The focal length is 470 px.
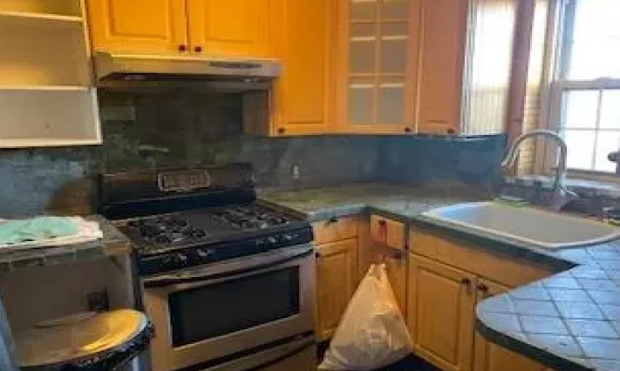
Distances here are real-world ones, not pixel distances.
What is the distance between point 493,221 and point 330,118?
102 centimetres

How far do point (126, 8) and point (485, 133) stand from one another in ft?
5.97

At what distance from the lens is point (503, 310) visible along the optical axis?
3.72 feet

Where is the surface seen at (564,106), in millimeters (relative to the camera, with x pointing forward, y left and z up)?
(2463, -1335, 414)

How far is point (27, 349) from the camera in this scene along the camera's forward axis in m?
1.51

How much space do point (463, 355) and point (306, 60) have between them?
1642 millimetres

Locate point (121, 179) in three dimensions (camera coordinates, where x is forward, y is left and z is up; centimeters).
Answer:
(222, 90, 3)

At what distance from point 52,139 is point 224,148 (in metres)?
0.86

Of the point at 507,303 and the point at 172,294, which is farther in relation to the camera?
the point at 172,294

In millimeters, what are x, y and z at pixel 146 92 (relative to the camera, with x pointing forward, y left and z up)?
(2314, 815, 462)

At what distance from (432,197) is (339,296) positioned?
29.8 inches

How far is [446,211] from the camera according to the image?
2305 millimetres

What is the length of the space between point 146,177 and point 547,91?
2120 mm

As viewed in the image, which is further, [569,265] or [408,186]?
[408,186]

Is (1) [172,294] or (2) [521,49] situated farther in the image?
(2) [521,49]

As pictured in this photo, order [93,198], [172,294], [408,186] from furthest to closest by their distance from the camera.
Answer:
[408,186] > [93,198] > [172,294]

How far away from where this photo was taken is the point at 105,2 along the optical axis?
194 cm

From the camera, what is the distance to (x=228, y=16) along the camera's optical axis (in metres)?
2.23

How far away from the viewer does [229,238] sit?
2.00 meters

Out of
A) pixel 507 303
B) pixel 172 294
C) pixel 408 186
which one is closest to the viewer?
pixel 507 303

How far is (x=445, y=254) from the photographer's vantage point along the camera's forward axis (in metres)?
2.08

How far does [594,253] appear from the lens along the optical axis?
64.5 inches

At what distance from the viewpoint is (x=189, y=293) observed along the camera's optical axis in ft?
6.35
